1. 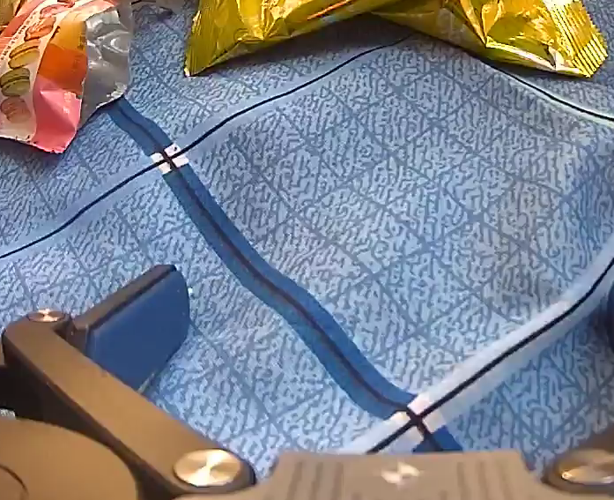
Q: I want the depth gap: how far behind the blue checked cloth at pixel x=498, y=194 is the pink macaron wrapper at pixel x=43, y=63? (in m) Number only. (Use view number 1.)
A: 0.026
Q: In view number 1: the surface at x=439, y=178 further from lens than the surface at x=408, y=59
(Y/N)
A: N.
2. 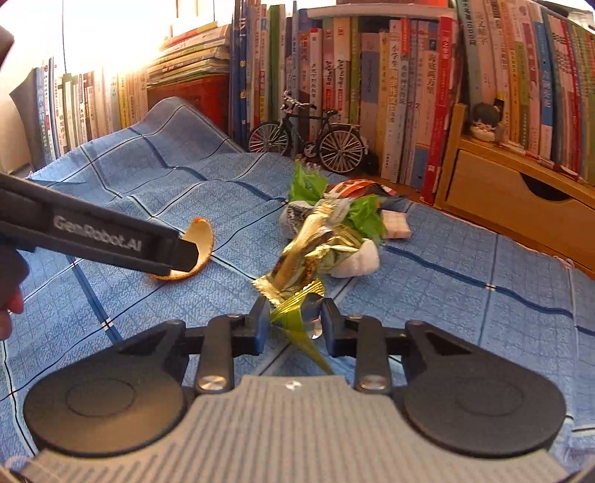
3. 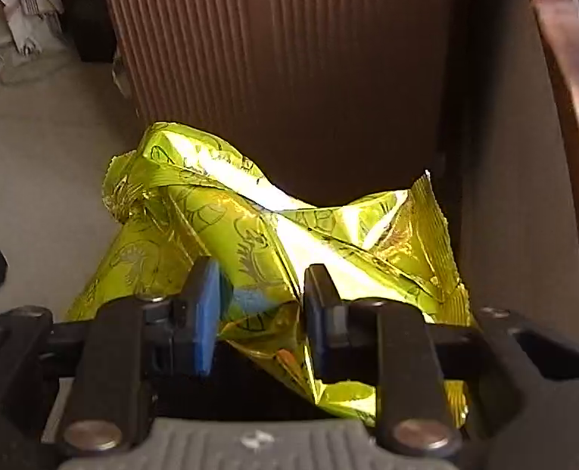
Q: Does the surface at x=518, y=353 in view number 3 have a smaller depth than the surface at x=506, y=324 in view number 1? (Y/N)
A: Y.
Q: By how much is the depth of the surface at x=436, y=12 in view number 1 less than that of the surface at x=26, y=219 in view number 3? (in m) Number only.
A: 0.900
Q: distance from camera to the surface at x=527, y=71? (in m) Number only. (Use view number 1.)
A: 0.203
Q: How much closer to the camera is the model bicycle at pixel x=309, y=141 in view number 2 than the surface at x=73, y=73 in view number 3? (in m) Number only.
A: 1.005
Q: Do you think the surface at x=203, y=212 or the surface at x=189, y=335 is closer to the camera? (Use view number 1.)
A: surface at x=189, y=335
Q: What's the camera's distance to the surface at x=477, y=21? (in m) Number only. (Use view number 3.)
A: 0.701
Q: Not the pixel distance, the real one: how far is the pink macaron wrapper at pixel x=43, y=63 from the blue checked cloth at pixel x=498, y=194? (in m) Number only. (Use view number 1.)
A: 0.146
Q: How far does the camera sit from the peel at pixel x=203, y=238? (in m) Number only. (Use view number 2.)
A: 0.222
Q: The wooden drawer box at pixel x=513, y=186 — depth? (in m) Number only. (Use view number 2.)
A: 0.236
